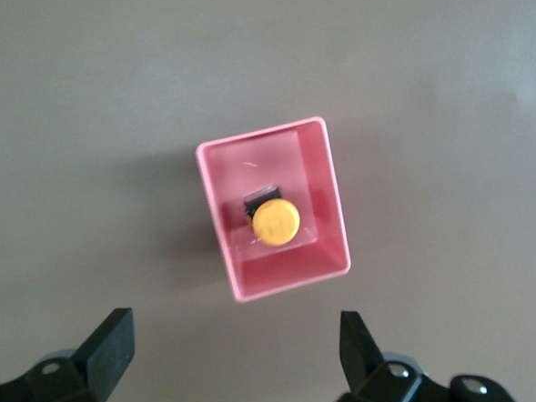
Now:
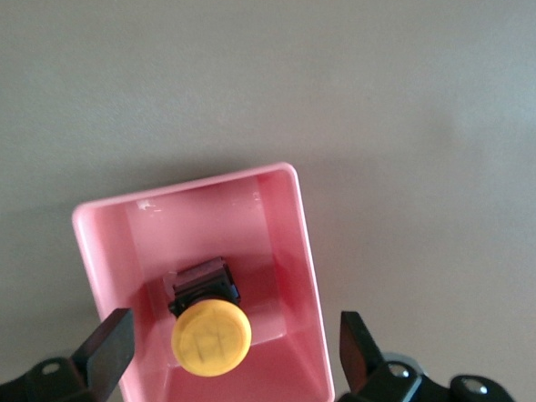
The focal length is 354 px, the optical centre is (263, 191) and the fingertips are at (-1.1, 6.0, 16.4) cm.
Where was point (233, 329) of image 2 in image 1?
[288, 215]
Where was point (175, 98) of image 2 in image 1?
[241, 79]
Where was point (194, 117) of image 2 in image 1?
[254, 91]
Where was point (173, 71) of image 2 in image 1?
[239, 61]
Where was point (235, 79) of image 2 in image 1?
[280, 64]
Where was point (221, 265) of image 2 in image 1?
[276, 188]
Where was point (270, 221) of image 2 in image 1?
[306, 161]
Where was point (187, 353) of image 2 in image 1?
[262, 229]
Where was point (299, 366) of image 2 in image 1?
[328, 255]
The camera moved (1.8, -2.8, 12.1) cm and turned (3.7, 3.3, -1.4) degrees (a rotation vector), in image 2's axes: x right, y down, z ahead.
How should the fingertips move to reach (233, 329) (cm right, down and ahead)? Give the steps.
Same point in image 1: (288, 215)
Lens distortion: small
Corrected for the turn = (288, 215) rotated by (-3.7, -3.3, 1.4) degrees = (267, 238)
Parallax in y = 238 − 329 = -91 px
Pixels from centre = 238 − 191 = 47 px
Depth = (focal length × move down − pixels from centre × move ahead) ÷ parallax = (354 × (-2.8) − 47 × 12.1) ÷ (-91) = (-991.2 − 568.7) ÷ (-91) = -1559.9 ÷ (-91) = 17.1 cm
Right of the camera = (x − centre x) × depth ÷ focal length = (233 − 263) × 17.1 ÷ 354 = -1.4 cm
Down from the camera = (y − centre y) × depth ÷ focal length = (329 − 191) × 17.1 ÷ 354 = 6.7 cm
Offset = (right, down, depth) − fingertips = (-1.4, 6.7, 17.1) − (-1.1, 6.0, 16.4) = (-0.3, 0.7, 0.7) cm
Is that point where the fingertips would close? maybe
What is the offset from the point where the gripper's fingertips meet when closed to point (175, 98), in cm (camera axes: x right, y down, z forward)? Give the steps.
Same point in image 1: (241, 79)
Lens distortion: small
Corrected for the turn = (241, 79) rotated by (-3.7, -3.3, 1.4) degrees = (223, 102)
Parallax in x = 223 − 175 = 48 px
Pixels from centre = 223 − 263 = -40 px
Depth = (focal length × move right − pixels from centre × move ahead) ÷ parallax = (354 × 1.8 − (-40) × 12.1) ÷ 48 = (637.2 − (-484)) ÷ 48 = 1121.2 ÷ 48 = 23.4 cm
Right of the camera = (x − centre x) × depth ÷ focal length = (175 − 263) × 23.4 ÷ 354 = -5.8 cm
Down from the camera = (y − centre y) × depth ÷ focal length = (98 − 191) × 23.4 ÷ 354 = -6.1 cm
Offset = (right, down, depth) − fingertips = (-5.8, -6.1, 23.4) − (-1.1, 6.0, 16.4) = (-4.7, -12.1, 7.0) cm
Is that point where the fingertips would close? no
